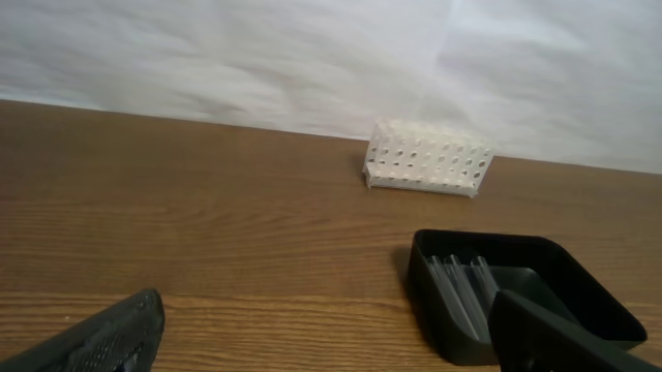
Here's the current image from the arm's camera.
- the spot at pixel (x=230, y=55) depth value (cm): 55.4
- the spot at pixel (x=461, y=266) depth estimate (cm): 37.6
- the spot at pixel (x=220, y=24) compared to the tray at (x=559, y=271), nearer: tray at (x=559, y=271)
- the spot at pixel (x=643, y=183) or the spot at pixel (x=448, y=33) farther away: spot at pixel (x=643, y=183)
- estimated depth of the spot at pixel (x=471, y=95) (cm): 63.3
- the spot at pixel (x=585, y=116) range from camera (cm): 68.3
